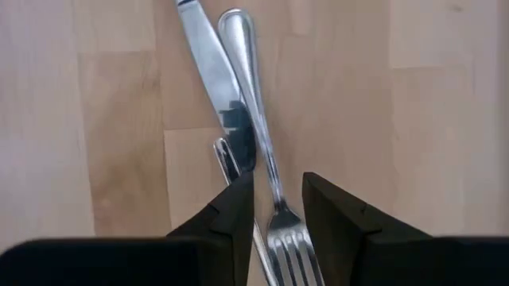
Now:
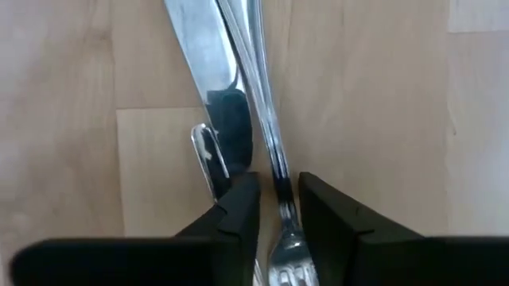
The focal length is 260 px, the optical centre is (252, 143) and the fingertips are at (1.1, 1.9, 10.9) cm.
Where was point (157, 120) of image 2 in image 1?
[191, 136]
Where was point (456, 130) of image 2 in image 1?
[399, 137]
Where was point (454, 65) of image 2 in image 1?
[395, 93]
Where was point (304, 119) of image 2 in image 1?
[287, 132]
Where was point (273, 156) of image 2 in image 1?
[267, 158]
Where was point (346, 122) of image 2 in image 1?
[316, 133]
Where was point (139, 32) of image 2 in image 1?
[177, 80]
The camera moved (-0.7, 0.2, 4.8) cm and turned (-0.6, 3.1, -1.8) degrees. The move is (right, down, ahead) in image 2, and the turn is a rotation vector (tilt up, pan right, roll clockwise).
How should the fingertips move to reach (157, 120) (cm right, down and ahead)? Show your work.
Same point in image 1: (191, 136)
Lens distortion: small
Without the rotation = (191, 136) rotated by (0.6, -3.1, 1.8) degrees = (176, 131)
Parallax in x = 176 − 157 = 19 px
Pixels from centre = 176 − 252 = -76 px
Depth = (focal length × move right − pixels from centre × move ahead) ÷ parallax = (260 × (-0.7) − (-76) × 4.8) ÷ 19 = (-182 − (-364.8)) ÷ 19 = 182.8 ÷ 19 = 9.6 cm
Right of the camera = (x − centre x) × depth ÷ focal length = (157 − 252) × 9.6 ÷ 260 = -3.5 cm
Down from the camera = (y − centre y) × depth ÷ focal length = (120 − 143) × 9.6 ÷ 260 = -0.8 cm
From the fingertips = (right, down, depth) − fingertips = (-3.5, -0.8, 9.6) − (1.1, 1.9, 10.9) = (-4.6, -2.7, -1.3) cm
Would closing now pinch that exact spot? no
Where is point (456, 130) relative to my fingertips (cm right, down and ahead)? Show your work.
Same point in image 1: (399, 137)
Lens distortion: small
Without the rotation = (399, 137) rotated by (0.6, -3.1, 1.8) degrees = (381, 139)
Parallax in x = 381 − 456 = -75 px
Pixels from centre = 381 − 252 = 129 px
Depth = (focal length × move right − pixels from centre × move ahead) ÷ parallax = (260 × (-0.7) − 129 × 4.8) ÷ (-75) = (-182 − 619.2) ÷ (-75) = -801.2 ÷ (-75) = 10.7 cm
Right of the camera = (x − centre x) × depth ÷ focal length = (456 − 252) × 10.7 ÷ 260 = 8.4 cm
Down from the camera = (y − centre y) × depth ÷ focal length = (130 − 143) × 10.7 ÷ 260 = -0.5 cm
From the fingertips = (right, down, depth) − fingertips = (8.4, -0.5, 10.7) − (1.1, 1.9, 10.9) = (7.3, -2.4, -0.2) cm
Would closing now pinch that exact spot? no
